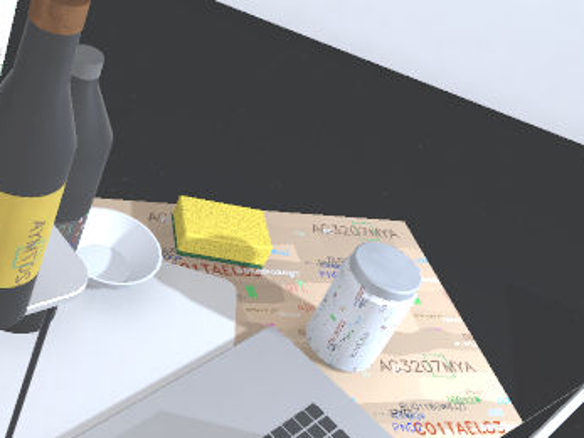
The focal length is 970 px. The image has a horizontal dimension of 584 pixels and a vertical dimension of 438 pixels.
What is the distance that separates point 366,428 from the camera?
1.034 m

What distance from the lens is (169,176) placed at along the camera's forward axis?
2532 mm

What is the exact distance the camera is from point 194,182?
2552 mm

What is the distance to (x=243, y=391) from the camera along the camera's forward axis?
1.004 meters

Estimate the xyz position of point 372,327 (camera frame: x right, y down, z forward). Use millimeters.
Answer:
(85, 116, 1056)

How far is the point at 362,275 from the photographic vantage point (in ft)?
3.390

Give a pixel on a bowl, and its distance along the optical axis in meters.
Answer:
(118, 250), 1.102 meters

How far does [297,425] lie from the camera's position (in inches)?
39.26

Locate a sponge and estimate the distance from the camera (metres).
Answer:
(221,233), 1.149 metres

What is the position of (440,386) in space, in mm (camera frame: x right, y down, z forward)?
(168, 193, 1150)

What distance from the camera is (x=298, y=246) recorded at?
1.247 m

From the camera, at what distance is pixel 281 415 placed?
1001 millimetres
